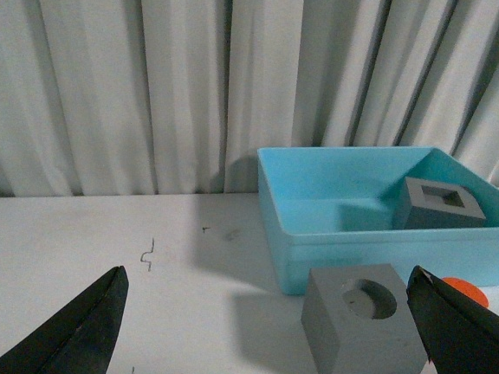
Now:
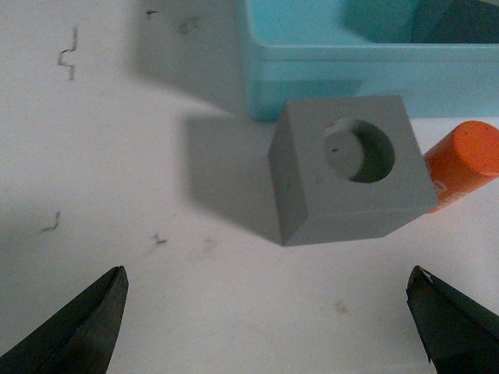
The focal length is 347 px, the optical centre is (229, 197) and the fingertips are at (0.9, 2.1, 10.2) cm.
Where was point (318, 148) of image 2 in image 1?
[339, 298]
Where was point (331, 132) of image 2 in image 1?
[347, 290]
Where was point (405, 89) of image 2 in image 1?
[393, 262]
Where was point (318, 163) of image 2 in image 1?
[341, 306]
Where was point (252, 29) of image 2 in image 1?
[282, 226]
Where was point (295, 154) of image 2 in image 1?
[323, 302]
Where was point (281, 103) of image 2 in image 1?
[307, 277]
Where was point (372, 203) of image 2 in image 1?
[387, 332]
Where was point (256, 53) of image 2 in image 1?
[286, 241]
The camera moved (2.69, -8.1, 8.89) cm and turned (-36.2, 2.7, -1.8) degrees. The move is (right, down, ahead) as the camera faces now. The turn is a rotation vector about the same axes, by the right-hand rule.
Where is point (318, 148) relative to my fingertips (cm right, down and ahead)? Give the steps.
Same point in image 1: (339, 298)
Lens distortion: small
Corrected for the turn = (339, 298) rotated by (36.2, -2.7, 1.8) degrees = (323, 74)
Shift in y = 74 - 148 = -74 px
Pixels from centre = 74 - 197 = -123 px
Depth = (focal length × move down - pixels from centre × move ahead) / shift = (347 × (-8.1) - (-123) × 8.89) / (-74) = (-2810.7 - (-1093.47)) / (-74) = -1717.23 / (-74) = 23.2 cm
Right of the camera = (x - centre x) × depth / focal length = (318 - 229) × 23.2 / 347 = 6.0 cm
Down from the camera = (y - centre y) × depth / focal length = (148 - 197) × 23.2 / 347 = -3.3 cm
Offset = (right, down, depth) - fingertips = (6.0, -3.3, 23.2) - (0.9, 2.1, 10.2) = (5.1, -5.4, 13.0) cm
Between the fingers? no
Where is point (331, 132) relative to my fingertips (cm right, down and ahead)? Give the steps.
Same point in image 1: (347, 290)
Lens distortion: small
Corrected for the turn = (347, 290) rotated by (36.2, -2.7, 1.8) degrees = (333, 66)
Shift in y = 66 - 132 = -66 px
Pixels from centre = 66 - 197 = -131 px
Depth = (focal length × move down - pixels from centre × move ahead) / shift = (347 × (-8.1) - (-131) × 8.89) / (-66) = (-2810.7 - (-1164.59)) / (-66) = -1646.11 / (-66) = 24.9 cm
Right of the camera = (x - centre x) × depth / focal length = (331 - 229) × 24.9 / 347 = 7.3 cm
Down from the camera = (y - centre y) × depth / focal length = (132 - 197) × 24.9 / 347 = -4.7 cm
Offset = (right, down, depth) - fingertips = (7.3, -4.7, 24.9) - (0.9, 2.1, 10.2) = (6.4, -6.8, 14.7) cm
Between the fingers? no
